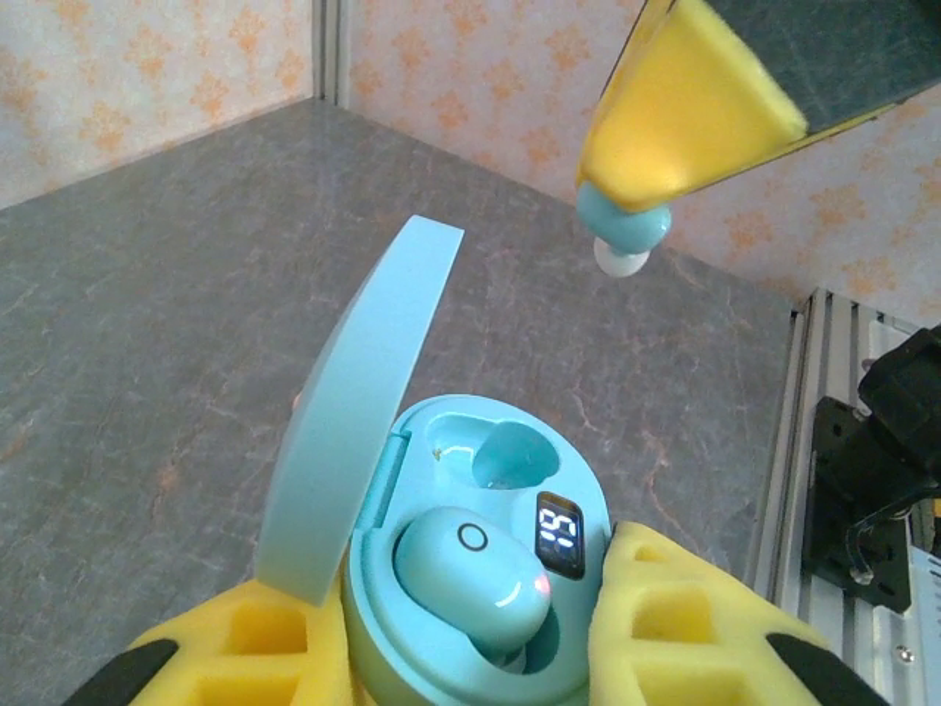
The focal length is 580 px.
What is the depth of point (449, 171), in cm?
74.4
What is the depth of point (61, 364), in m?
0.422
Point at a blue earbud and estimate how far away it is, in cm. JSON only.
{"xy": [465, 569], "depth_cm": 7.0}
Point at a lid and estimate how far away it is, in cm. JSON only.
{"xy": [350, 397], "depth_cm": 5.8}
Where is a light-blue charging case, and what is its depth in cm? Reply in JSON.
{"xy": [358, 471], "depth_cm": 5.9}
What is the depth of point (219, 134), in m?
0.709
